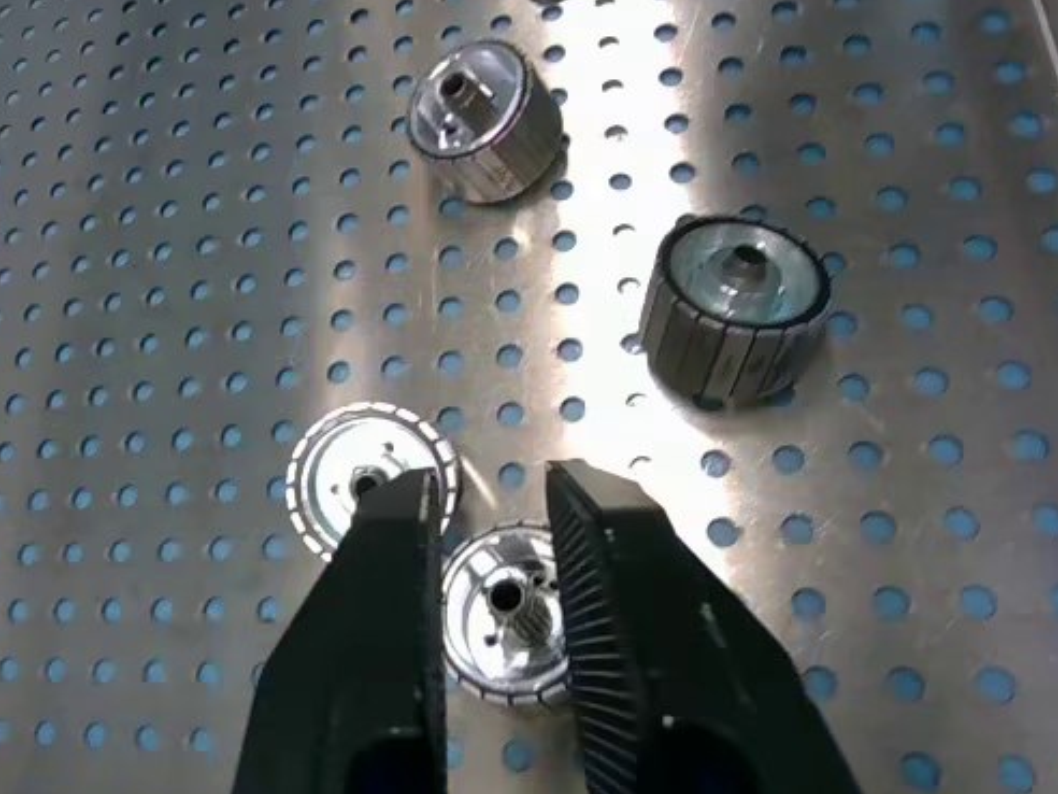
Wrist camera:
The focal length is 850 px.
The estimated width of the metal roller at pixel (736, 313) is 0.036 m.
